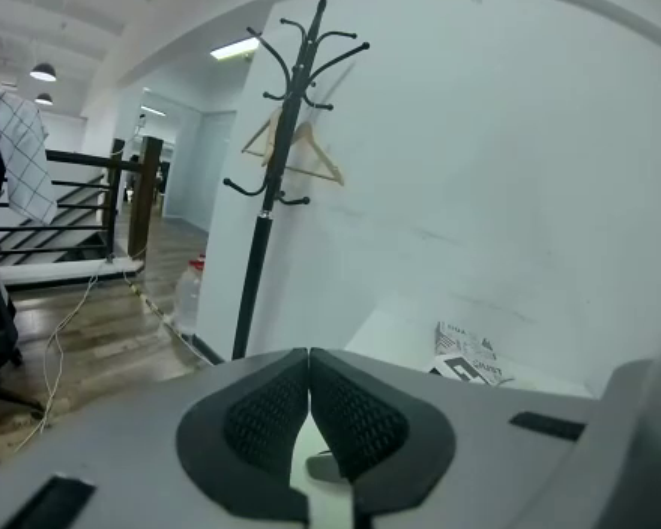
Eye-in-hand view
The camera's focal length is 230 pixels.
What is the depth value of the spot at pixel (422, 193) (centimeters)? 67.5 centimeters
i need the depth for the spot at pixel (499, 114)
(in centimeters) 53.9 centimeters
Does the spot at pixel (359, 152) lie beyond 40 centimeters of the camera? Yes
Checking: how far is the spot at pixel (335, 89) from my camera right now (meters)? 0.730 meters
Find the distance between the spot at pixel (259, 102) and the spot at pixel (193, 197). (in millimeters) 4054 millimeters
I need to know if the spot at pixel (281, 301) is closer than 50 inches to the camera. Yes
